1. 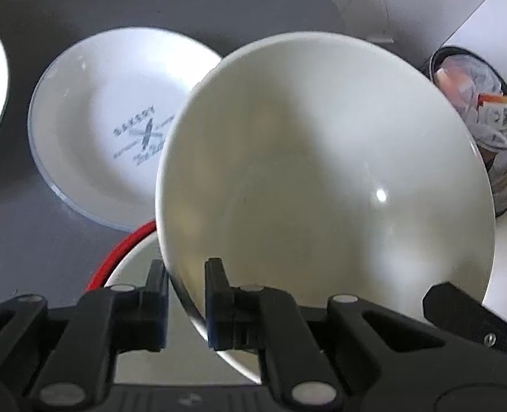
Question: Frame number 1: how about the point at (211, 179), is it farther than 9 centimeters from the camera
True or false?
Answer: true

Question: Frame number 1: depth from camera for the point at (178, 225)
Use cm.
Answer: 15.8 centimeters

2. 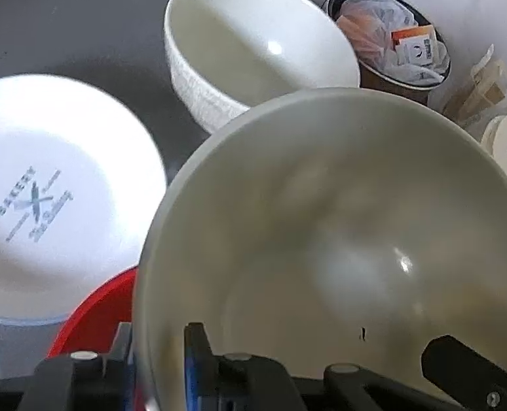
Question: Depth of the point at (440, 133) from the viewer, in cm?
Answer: 17.1 centimeters

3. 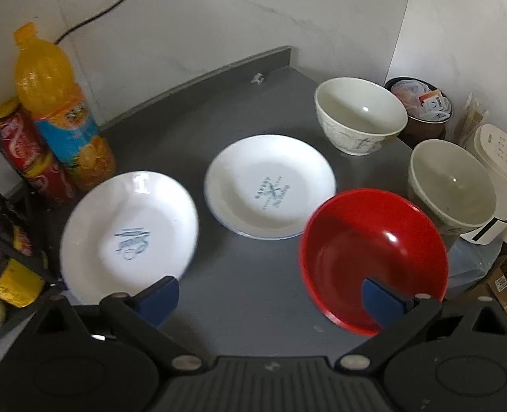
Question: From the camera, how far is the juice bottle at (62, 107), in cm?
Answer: 29.7 centimeters

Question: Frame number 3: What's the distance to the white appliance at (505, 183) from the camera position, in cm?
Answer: 44.2 centimeters

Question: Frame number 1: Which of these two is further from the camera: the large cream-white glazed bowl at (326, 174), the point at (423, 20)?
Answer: the point at (423, 20)

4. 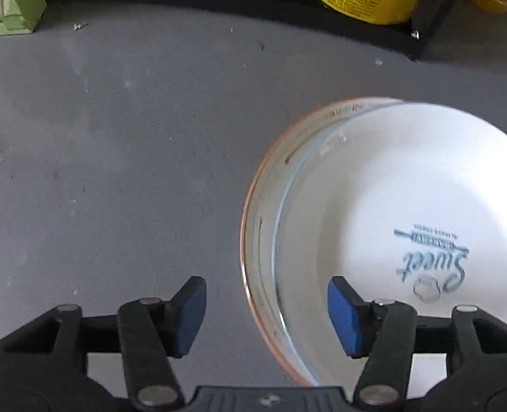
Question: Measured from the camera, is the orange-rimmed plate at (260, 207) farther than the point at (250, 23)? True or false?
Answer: false

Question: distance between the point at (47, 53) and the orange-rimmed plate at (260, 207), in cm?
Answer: 22.9 centimeters

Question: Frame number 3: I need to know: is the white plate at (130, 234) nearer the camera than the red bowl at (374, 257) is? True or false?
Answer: false

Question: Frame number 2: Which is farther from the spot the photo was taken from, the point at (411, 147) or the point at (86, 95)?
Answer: the point at (86, 95)

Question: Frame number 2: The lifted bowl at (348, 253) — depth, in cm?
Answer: 20.6 centimeters

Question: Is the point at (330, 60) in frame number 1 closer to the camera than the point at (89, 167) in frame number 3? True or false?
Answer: true

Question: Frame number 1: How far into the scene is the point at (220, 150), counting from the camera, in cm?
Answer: 18.1 centimeters

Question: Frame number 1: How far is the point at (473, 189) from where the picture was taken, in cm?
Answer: 18.6 centimeters

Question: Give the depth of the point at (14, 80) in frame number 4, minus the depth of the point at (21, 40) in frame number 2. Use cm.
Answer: -10.5 centimeters

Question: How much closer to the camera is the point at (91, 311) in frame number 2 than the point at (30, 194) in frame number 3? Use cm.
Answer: 15.2 centimeters

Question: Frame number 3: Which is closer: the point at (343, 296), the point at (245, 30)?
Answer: the point at (343, 296)

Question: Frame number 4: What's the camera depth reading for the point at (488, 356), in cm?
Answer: 6.4 centimeters

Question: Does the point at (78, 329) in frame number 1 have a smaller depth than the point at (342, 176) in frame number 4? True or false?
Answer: true

